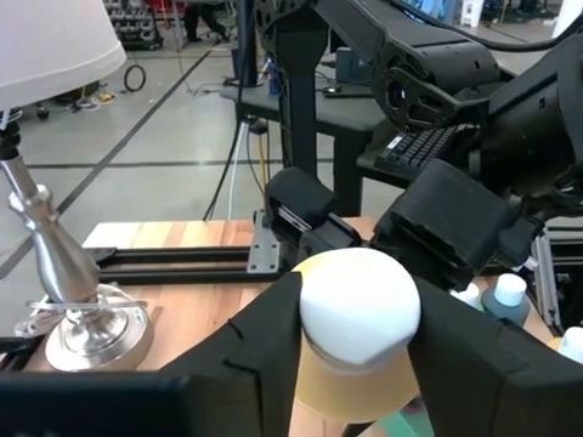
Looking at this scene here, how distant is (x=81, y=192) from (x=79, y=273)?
245.5cm

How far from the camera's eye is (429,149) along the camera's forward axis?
0.818 meters

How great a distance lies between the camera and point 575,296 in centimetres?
63.8

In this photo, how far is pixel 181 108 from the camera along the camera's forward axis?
3.875m

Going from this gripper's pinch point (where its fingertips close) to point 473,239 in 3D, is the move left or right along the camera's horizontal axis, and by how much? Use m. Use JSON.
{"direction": "right", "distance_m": 0.070}

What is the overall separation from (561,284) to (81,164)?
3114 mm

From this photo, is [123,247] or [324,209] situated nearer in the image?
[324,209]

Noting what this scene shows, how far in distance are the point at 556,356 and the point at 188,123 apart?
12.293ft

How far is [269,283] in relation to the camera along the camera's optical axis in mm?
645

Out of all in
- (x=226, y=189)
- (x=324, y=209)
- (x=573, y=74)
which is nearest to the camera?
(x=573, y=74)

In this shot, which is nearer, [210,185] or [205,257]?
[205,257]

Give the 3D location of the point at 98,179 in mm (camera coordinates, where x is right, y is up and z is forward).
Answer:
(-1316, 270, 2779)

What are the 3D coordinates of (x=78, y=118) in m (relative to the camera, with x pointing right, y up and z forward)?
(-1.962, 0.924, 3.749)

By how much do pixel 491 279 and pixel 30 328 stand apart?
2.210ft

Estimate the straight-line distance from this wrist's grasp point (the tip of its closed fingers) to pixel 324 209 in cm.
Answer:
12.3

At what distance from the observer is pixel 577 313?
0.657 meters

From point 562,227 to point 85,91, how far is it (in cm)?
441.5

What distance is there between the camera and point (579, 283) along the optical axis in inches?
24.52

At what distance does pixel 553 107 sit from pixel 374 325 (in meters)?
0.167

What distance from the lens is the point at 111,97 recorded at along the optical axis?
13.709ft

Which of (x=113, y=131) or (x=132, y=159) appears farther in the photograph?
(x=113, y=131)

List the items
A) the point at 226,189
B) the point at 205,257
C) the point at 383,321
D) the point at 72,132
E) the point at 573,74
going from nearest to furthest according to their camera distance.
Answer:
1. the point at 383,321
2. the point at 573,74
3. the point at 205,257
4. the point at 226,189
5. the point at 72,132

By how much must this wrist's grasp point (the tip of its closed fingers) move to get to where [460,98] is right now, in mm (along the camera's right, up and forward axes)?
(87, 94, 127)

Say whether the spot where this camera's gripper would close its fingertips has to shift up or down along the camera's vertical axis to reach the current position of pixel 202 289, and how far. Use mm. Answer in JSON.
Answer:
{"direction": "down", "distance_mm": 94}

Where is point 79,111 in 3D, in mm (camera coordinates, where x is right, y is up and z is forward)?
(-2032, 1033, 3906)

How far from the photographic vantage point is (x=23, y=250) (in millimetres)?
2180

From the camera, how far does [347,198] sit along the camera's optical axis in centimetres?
92.2
